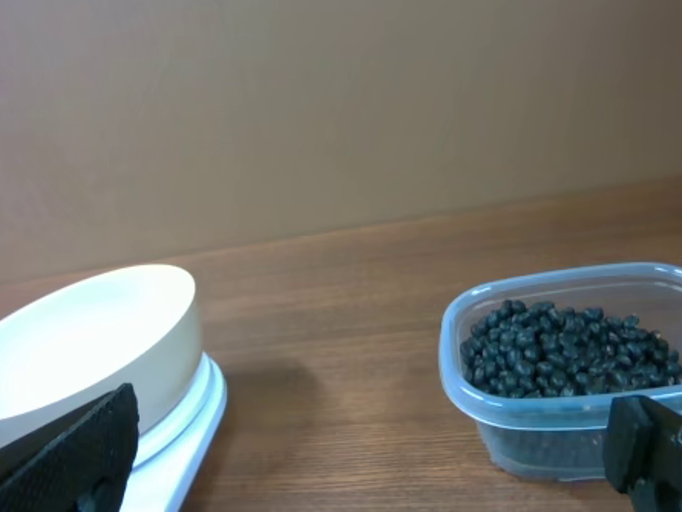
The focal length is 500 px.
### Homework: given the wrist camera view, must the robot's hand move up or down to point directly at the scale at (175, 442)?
Down

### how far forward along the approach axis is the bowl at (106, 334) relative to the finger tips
26.1 cm

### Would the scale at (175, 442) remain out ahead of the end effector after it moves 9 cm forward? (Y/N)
Y

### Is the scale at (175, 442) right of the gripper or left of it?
Left

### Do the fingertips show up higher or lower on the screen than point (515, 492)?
Higher

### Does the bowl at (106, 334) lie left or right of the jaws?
Left

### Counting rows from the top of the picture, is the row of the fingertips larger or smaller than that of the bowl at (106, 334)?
Larger

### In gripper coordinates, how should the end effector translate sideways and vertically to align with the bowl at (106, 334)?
22.5 cm to the left, 17.1 cm down

